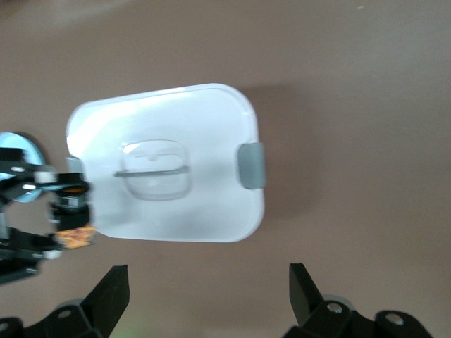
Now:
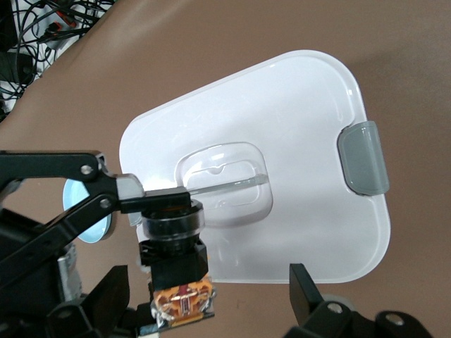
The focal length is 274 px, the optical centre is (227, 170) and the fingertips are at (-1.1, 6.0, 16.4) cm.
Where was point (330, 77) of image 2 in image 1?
[235, 107]
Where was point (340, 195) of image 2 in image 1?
[233, 187]
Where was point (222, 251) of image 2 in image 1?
[149, 216]
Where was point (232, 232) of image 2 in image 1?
[158, 204]
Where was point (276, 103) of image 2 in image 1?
[199, 118]
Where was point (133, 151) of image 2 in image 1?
[82, 131]
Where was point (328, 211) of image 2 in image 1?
[224, 196]
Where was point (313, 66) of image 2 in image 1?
[225, 98]
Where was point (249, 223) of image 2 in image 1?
[172, 199]
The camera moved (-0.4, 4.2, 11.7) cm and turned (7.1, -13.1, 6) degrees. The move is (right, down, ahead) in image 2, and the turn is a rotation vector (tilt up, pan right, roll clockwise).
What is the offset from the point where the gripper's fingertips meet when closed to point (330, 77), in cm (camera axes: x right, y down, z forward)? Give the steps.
Match in image 1: (235, 107)
Lens distortion: small
With the camera's turn undone = (235, 107) rotated by (-7.1, 13.1, -6) degrees = (293, 137)
Shift in y = 137 - 77 = 60 px
Pixels from centre = 137 - 170 = -33 px
Depth = (focal length * move down - pixels from centre * move ahead) / shift = (274 * 4.2 - (-33) * 11.7) / 60 = (1150.8 - (-386.1)) / 60 = 1536.9 / 60 = 25.6 cm
Right of the camera: about 9.8 cm
Down from the camera: about -8.8 cm
From the fingertips = (right, down, depth) - fingertips = (9.8, -8.8, 25.6) - (-1.1, 6.0, 16.4) = (10.9, -14.8, 9.2) cm
Is that point where the fingertips would close? no
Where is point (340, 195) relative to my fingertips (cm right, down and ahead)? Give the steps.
Match in image 1: (233, 187)
Lens distortion: small
With the camera's turn undone = (233, 187) rotated by (-7.1, 13.1, -6) degrees = (301, 219)
Shift in x = 301 - 340 = -39 px
Pixels from centre = 301 - 227 = 74 px
Depth = (focal length * move right - pixels from centre * move ahead) / shift = (274 * (-0.4) - 74 * 11.7) / (-39) = (-109.6 - 865.8) / (-39) = -975.4 / (-39) = 25.0 cm
Right of the camera: about 10.5 cm
Down from the camera: about 2.3 cm
From the fingertips = (right, down, depth) - fingertips = (10.5, 2.3, 25.0) - (-1.1, 6.0, 16.4) = (11.6, -3.7, 8.6) cm
Is that point where the fingertips would close? no
